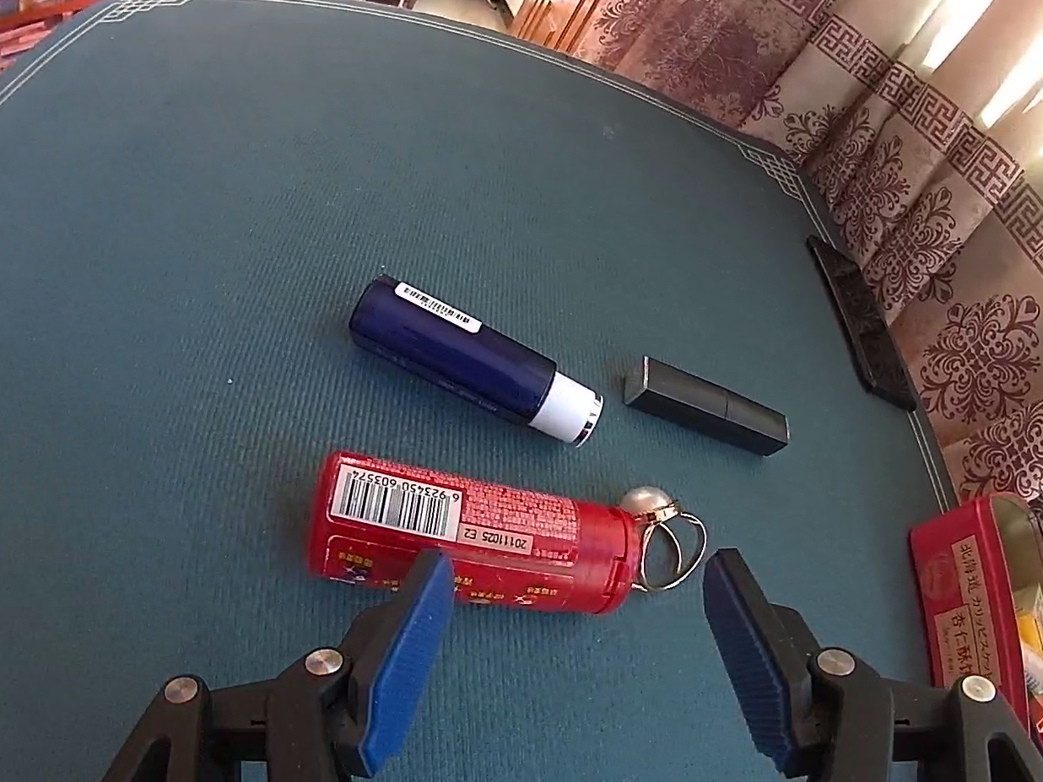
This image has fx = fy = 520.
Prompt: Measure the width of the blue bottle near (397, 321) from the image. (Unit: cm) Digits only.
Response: 2.3

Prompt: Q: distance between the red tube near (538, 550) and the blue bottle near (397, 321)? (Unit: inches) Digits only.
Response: 3.2

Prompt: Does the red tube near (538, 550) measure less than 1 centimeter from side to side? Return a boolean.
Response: false

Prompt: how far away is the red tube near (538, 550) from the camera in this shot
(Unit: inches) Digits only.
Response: 5.3

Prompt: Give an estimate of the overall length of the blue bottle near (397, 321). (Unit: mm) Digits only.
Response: 86

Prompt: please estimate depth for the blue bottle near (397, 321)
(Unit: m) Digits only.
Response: 0.151

